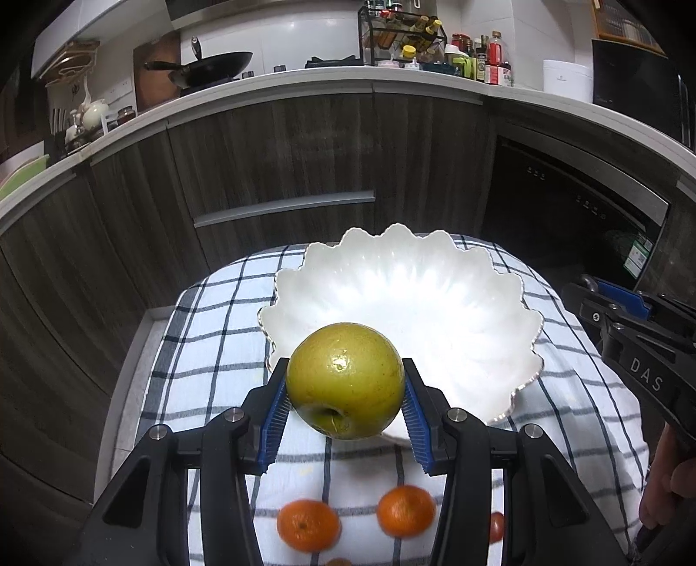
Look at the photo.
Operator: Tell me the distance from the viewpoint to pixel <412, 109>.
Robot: Around 61.1 centimetres.
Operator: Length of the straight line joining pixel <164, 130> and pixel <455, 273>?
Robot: Roughly 82.2 centimetres.
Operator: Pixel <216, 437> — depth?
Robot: Roughly 6.1 centimetres.
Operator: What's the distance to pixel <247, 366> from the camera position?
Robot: Looks like 27.7 centimetres.
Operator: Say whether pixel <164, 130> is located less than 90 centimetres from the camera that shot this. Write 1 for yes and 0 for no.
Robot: 1
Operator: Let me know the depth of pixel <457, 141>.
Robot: Somewhere near 68.7 centimetres.
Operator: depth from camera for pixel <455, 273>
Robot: 32.9 centimetres or so.
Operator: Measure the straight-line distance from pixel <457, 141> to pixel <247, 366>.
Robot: It's about 83.8 centimetres.
